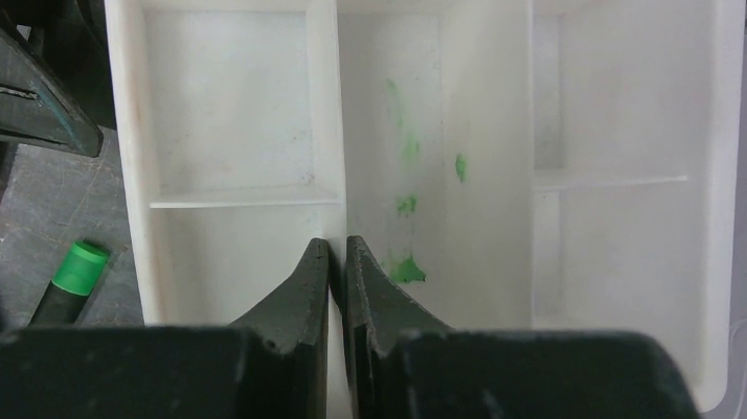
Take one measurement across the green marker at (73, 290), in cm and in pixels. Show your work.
Actual span ≈ 2.7 cm
Opposite edges: (52, 279), (87, 298)
Span in pixels = √((87 - 52)² + (298 - 279)²) = 40 px
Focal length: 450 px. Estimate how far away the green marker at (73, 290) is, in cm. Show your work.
Depth = focal length · actual span / span in pixels = 450 · 2.7 / 40 = 30.4 cm
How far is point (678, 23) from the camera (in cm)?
14.6
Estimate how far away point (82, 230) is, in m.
0.334
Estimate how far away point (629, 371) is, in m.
0.032
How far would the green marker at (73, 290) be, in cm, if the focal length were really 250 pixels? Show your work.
Depth = focal length · actual span / span in pixels = 250 · 2.7 / 40 = 16.9 cm
